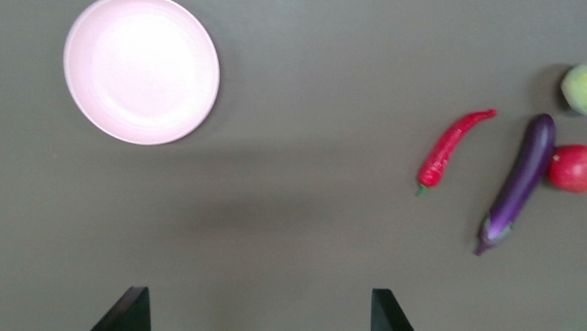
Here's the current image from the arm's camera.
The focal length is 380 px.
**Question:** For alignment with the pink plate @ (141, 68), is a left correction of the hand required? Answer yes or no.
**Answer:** yes

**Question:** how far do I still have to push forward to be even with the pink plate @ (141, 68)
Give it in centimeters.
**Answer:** 36.2 cm

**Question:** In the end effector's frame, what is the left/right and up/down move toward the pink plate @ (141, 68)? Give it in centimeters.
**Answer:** 18.7 cm left, 14.9 cm up

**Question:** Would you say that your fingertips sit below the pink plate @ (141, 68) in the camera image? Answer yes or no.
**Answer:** yes

